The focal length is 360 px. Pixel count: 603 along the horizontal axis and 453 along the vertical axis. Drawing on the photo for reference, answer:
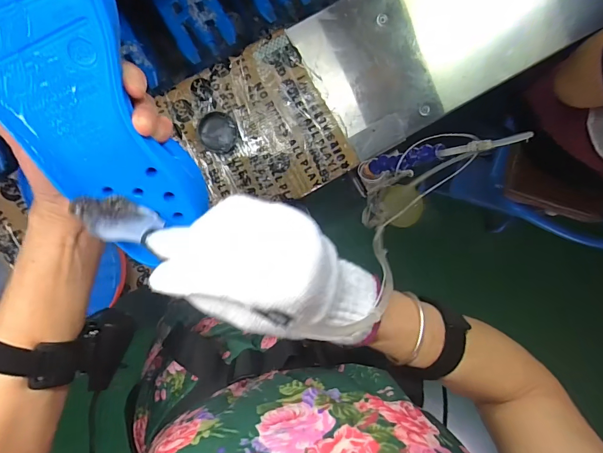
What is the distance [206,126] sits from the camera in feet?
1.810

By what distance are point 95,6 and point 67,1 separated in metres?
0.014

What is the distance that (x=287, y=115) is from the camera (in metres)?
0.577

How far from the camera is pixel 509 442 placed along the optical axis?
0.974 ft

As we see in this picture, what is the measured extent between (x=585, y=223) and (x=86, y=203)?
1139 millimetres

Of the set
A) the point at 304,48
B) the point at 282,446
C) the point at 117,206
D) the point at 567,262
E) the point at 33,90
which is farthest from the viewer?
the point at 567,262

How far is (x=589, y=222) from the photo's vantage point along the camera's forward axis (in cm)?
91.9

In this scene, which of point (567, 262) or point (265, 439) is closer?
point (265, 439)

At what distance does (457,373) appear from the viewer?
32.8 centimetres

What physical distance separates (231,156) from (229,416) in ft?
1.391

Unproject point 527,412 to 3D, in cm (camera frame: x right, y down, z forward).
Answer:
(18.1, 14.9, 29.2)

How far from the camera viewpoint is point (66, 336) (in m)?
0.296

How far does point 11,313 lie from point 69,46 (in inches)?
7.77

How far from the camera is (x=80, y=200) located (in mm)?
247

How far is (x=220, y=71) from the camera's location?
55.5 centimetres

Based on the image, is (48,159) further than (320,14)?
No

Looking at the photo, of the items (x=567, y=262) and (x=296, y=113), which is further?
(x=567, y=262)

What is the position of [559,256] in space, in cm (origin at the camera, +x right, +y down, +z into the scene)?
(71.9, 8.3, 101.5)

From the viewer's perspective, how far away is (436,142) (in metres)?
0.489

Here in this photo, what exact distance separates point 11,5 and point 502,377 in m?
0.427

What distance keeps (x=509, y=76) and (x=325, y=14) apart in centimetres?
32.1

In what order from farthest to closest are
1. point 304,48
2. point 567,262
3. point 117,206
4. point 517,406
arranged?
point 567,262 → point 304,48 → point 517,406 → point 117,206

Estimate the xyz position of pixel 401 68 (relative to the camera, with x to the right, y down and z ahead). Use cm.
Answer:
(16.1, -25.5, 58.8)
